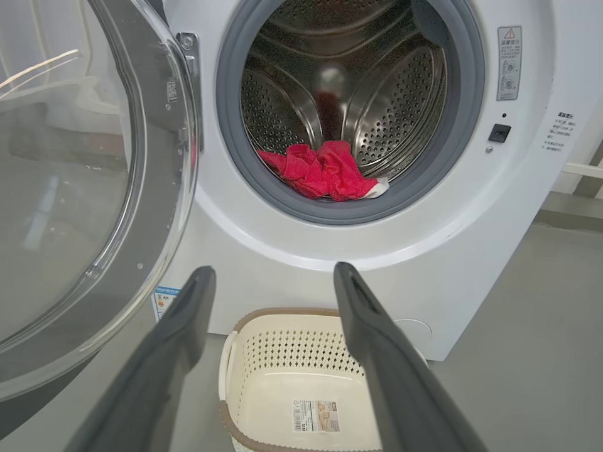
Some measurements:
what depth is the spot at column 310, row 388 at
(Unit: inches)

21.8 inches

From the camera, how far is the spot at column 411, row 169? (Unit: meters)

0.458 meters

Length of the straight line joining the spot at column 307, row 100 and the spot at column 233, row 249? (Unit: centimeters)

37.1 centimeters

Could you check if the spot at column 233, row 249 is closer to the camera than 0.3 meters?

Nope

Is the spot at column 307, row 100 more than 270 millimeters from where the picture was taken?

Yep

